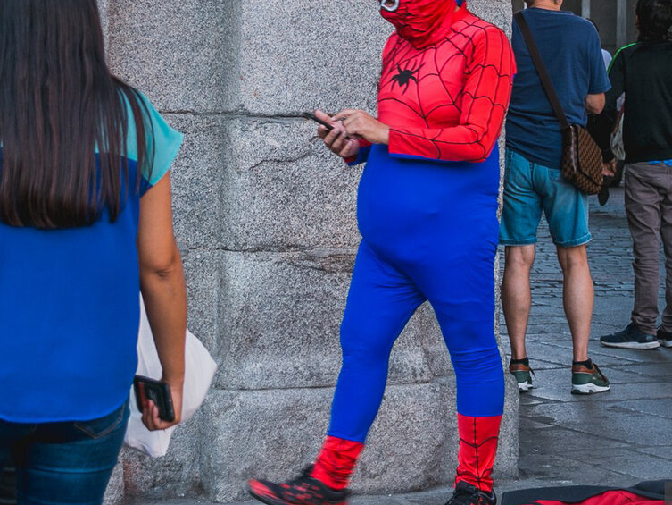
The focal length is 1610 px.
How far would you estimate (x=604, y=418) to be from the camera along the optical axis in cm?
721

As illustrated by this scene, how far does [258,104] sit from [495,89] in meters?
0.95

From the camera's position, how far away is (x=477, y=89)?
16.1 feet

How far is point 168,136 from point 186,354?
52cm

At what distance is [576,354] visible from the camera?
25.8ft

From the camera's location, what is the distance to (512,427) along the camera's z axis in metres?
5.99

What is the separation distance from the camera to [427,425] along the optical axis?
5.78 metres

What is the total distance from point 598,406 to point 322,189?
8.09 ft

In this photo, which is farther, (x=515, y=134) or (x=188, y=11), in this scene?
(x=515, y=134)

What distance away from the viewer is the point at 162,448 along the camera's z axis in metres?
3.28

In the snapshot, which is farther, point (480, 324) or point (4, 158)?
point (480, 324)

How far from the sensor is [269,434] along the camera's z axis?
18.3 feet

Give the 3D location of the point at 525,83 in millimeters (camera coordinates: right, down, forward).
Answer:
(858, -765, 7291)

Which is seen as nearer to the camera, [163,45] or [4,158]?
[4,158]

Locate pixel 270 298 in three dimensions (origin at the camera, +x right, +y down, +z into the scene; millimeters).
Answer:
(-226, 158, 5588)

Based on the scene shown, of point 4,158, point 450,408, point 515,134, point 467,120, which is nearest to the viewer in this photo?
point 4,158

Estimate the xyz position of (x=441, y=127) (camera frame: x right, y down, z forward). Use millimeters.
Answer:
(325, -385, 4965)

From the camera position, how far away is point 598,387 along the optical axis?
7829 mm

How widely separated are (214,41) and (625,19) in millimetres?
22839

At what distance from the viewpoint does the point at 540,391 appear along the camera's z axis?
26.0 ft

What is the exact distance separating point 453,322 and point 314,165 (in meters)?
0.87

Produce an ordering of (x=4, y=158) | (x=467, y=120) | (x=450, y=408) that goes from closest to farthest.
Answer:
1. (x=4, y=158)
2. (x=467, y=120)
3. (x=450, y=408)

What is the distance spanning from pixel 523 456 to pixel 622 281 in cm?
587
